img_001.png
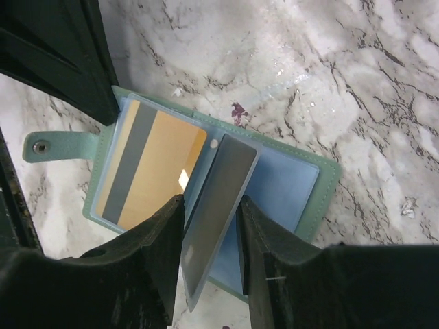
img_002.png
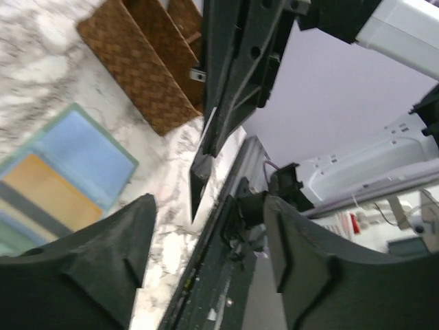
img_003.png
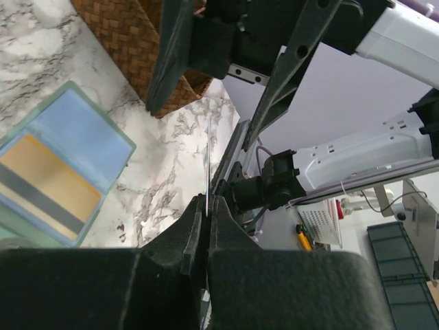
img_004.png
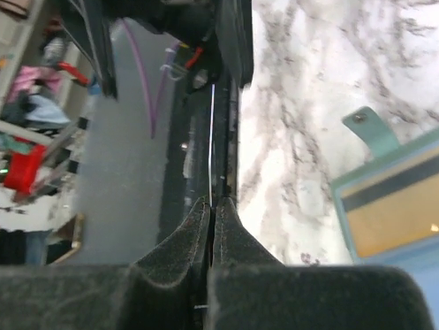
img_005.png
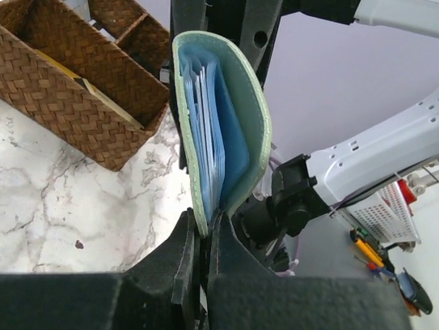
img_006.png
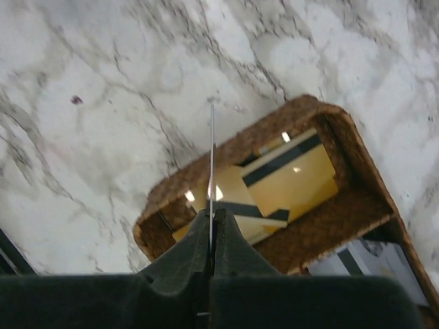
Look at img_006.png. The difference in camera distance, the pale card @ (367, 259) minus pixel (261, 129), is 2.6 in.
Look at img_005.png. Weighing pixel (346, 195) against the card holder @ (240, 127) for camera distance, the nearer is the card holder @ (240, 127).
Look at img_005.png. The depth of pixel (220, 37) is 5.3 in.
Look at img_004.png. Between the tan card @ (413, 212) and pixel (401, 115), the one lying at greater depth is pixel (401, 115).
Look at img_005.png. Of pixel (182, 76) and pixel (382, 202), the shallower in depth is pixel (182, 76).
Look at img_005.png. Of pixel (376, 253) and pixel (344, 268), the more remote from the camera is pixel (376, 253).
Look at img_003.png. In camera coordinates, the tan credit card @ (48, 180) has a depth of 9.4 in.
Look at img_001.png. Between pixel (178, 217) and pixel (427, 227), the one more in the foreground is pixel (178, 217).
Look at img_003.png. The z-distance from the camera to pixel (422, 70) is 12.0 in.
